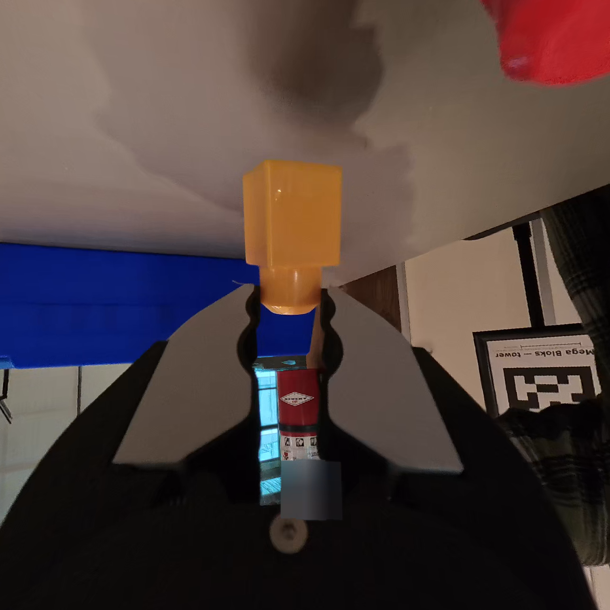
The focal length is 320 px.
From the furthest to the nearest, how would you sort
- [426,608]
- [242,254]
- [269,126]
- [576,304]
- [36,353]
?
[576,304]
[242,254]
[36,353]
[269,126]
[426,608]

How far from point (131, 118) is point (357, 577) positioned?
0.554 feet

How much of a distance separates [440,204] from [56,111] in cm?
22.5

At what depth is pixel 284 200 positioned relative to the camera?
0.383 ft

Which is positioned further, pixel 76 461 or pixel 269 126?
pixel 269 126

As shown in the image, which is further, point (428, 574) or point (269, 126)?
point (269, 126)

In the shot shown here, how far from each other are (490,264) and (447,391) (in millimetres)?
2093

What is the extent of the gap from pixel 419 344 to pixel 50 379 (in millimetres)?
4535

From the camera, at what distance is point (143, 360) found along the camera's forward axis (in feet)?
0.276

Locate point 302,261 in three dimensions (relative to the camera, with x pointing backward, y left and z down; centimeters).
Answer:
(-12.4, 0.1, -1.7)

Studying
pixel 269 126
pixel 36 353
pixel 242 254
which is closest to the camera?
pixel 269 126

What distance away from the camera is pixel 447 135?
0.527 feet

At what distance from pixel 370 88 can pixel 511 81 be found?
5.5 cm

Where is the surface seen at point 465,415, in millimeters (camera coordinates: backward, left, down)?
(-74, -37, 26)

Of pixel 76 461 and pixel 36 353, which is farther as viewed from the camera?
pixel 36 353

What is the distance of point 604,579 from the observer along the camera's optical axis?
140.0cm

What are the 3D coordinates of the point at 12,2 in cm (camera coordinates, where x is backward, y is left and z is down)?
(-8.9, 8.3, -8.6)

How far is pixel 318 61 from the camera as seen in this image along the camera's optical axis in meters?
0.115

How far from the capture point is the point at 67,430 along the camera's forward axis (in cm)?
6.5

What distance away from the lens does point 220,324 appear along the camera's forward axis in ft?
0.326

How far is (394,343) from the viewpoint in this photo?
96 millimetres

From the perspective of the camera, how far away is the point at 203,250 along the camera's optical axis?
0.300 meters

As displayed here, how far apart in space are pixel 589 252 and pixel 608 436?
0.179 m
